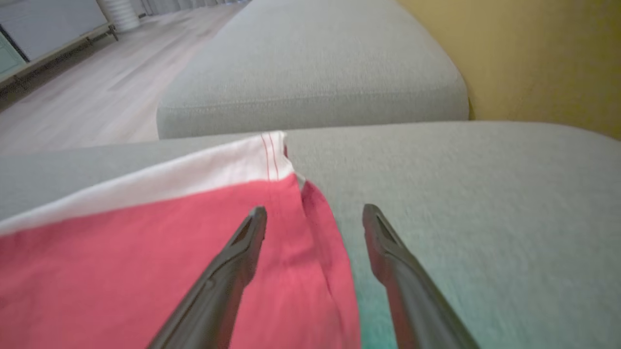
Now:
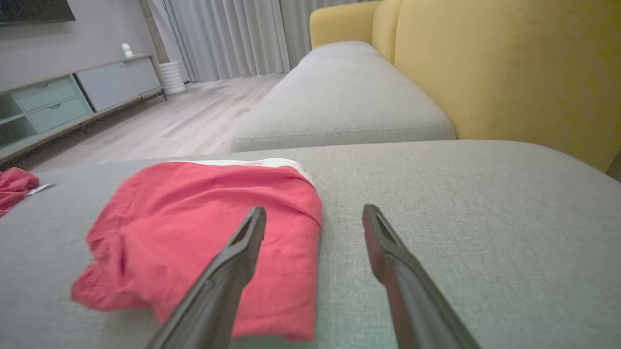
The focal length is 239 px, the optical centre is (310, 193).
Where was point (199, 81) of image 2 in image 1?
[157, 13]
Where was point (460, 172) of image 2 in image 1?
[503, 221]
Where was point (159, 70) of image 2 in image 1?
[104, 2]
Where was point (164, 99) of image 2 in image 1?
[114, 38]
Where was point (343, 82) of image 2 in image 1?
[317, 15]
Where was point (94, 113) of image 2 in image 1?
[27, 63]
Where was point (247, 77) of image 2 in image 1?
[213, 6]
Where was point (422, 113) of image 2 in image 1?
[426, 67]
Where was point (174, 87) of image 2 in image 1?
[126, 22]
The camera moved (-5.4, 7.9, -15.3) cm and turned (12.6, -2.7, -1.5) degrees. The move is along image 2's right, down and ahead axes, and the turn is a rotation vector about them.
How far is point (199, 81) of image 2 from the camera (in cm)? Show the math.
Same point in image 1: (157, 13)
Lens distortion: too large to triangulate
Depth ≈ 356.9 cm
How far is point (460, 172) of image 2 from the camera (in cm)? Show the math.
Same point in image 1: (503, 221)
Lens distortion: small
With the camera's turn undone = (503, 221) rotated by (-12.6, 2.7, 1.5) degrees = (533, 285)
Disparity in y = 285 − 172 = 113 px
Pixels from centre = 285 − 193 = 92 px
Depth = (focal length × move down − pixels from centre × move ahead) ÷ disparity = (239 × 7.9 − 92 × (-15.3)) ÷ 113 = (1888.1 − (-1407.6)) ÷ 113 = 3295.7 ÷ 113 = 29.2 cm
